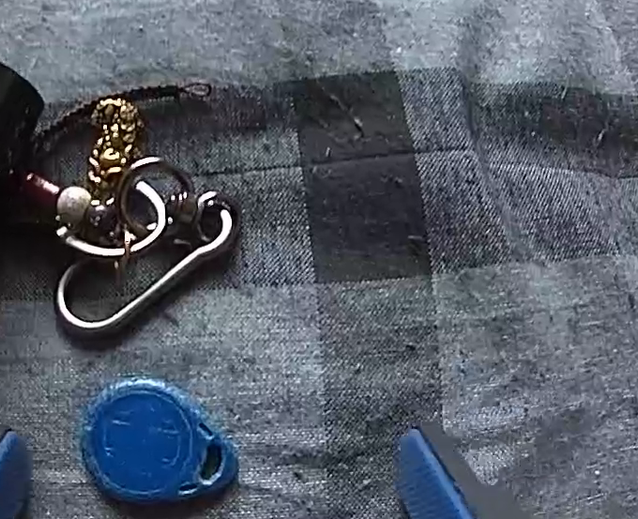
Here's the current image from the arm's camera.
In terms of distance to the camera, which is greater: the bed at pixel 417,1 or the surface at 351,470?
A: the surface at 351,470
B: the bed at pixel 417,1
Answer: B
Say whether the carabiner at pixel 148,297 is located less than 0.3 m from the camera that shot this.
A: Yes
B: No
Answer: A
Find the distance between the blue key fob at pixel 157,450 and the camera.
A: 0.113 m
B: 0.239 m
Answer: A
Give me the direct distance from the blue key fob at pixel 157,450 to the surface at 351,470.
A: 0.043 m
B: 0.069 m
C: 0.110 m
Answer: A
What's the distance to the surface at 334,30 from the camera position?
A: 0.150 m
B: 0.040 m
C: 0.077 m
D: 0.292 m
Answer: A
